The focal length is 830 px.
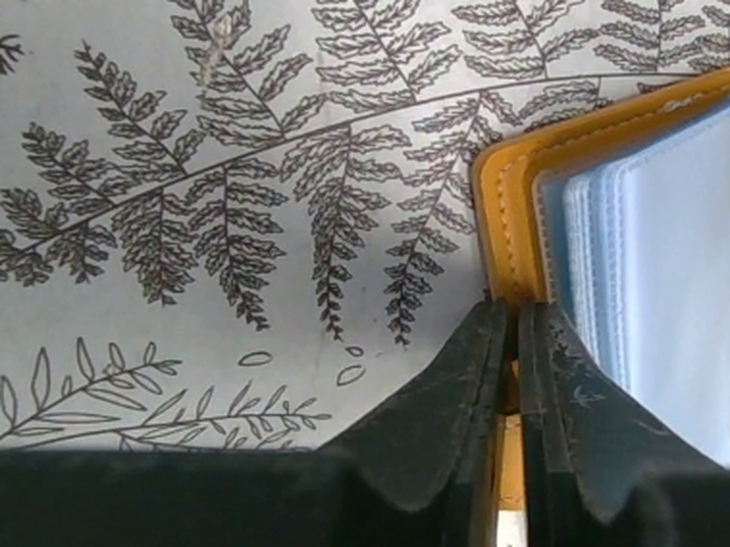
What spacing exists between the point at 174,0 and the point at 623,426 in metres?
0.078

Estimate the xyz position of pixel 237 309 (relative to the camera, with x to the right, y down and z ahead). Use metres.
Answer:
(-0.019, 0.005, 0.132)

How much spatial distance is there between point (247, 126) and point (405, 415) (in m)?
0.052

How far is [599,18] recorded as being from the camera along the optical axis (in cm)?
13.7

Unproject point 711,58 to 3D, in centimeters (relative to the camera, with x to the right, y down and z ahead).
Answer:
(6.7, -4.2, 14.9)

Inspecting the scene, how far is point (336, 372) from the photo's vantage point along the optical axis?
0.470ft

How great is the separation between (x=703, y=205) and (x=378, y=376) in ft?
0.226

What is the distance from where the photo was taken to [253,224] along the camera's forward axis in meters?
0.128

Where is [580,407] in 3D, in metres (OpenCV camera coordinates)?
(0.024, 0.015, 0.091)

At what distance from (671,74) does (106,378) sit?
10.9cm

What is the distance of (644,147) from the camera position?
0.454 ft

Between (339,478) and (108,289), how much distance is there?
0.296ft

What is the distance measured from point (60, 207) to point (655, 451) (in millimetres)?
82

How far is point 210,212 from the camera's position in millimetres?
125

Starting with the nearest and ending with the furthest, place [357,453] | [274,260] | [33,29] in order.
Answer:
[357,453] < [33,29] < [274,260]

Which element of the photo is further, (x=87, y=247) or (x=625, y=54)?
(x=625, y=54)

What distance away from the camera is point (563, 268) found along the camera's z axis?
0.142 m

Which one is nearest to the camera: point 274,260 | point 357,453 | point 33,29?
point 357,453

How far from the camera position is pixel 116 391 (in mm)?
130

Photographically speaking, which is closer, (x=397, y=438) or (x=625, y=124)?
(x=397, y=438)

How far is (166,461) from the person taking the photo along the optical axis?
0.036m

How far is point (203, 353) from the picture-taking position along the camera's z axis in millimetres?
133

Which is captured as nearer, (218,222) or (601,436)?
(601,436)
